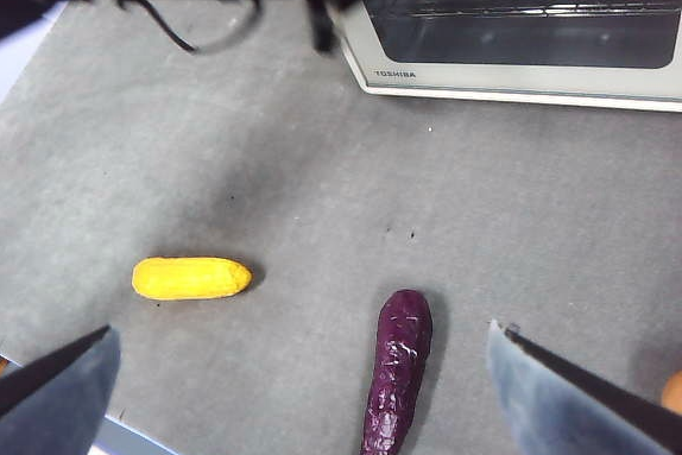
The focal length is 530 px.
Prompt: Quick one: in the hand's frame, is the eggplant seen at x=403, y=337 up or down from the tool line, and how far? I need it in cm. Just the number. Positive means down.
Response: 14.5

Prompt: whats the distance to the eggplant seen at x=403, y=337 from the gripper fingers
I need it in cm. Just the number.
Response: 28.1

